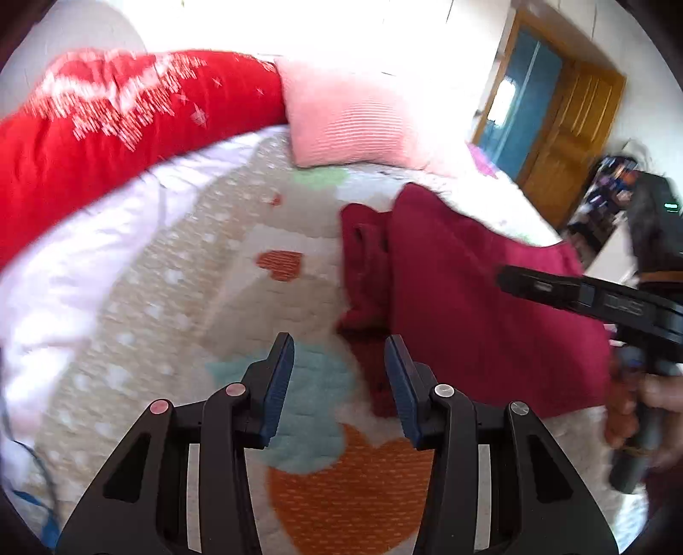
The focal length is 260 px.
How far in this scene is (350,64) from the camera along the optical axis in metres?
0.436

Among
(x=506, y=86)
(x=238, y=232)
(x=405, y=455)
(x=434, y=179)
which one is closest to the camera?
(x=405, y=455)

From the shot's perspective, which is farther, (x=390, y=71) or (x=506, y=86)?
(x=506, y=86)

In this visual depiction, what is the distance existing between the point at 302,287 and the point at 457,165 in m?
0.453

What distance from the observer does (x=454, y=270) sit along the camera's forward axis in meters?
0.199

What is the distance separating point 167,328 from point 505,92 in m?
3.419

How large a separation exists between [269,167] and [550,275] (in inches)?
14.61

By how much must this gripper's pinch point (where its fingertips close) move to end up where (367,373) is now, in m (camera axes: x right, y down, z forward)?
(0.021, 0.029, 0.043)

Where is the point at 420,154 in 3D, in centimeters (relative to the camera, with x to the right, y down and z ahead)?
(15.6, -23.7, 43.7)

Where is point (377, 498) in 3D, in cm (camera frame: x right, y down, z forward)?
(2.3, 12.6, 11.3)

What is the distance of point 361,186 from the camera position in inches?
14.41

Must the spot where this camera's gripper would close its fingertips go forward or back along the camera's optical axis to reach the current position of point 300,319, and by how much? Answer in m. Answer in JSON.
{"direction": "forward", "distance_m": 0.067}

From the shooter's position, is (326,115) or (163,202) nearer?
(163,202)

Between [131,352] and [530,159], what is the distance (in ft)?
11.452

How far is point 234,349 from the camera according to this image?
0.167 meters

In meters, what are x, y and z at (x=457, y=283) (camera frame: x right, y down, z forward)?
(0.095, 0.002, 0.193)

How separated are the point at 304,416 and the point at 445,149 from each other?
51.2 cm

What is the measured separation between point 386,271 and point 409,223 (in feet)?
0.206

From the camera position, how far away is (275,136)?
1.434 ft

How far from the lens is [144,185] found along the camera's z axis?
284 mm

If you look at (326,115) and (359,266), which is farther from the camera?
(326,115)

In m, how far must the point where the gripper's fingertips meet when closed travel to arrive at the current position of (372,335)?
0.062

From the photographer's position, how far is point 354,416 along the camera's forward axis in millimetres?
151

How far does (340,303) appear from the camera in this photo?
8.50 inches

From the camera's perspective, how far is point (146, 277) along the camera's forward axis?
6.92 inches

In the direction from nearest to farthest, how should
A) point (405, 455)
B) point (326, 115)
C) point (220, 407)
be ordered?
1. point (220, 407)
2. point (405, 455)
3. point (326, 115)

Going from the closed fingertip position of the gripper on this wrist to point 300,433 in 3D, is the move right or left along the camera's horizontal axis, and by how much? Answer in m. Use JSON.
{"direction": "left", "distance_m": 0.022}
